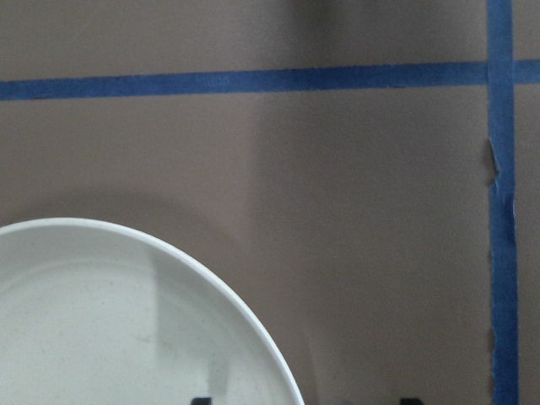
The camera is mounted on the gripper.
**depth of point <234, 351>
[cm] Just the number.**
16.2

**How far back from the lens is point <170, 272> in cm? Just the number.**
16.5

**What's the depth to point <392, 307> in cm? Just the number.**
16.4

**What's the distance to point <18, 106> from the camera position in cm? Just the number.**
19.2

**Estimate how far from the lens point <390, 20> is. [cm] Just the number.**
16.9

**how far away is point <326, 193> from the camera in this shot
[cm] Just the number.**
17.0

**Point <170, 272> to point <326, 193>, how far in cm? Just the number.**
7.5

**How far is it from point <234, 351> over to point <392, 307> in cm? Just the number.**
6.9

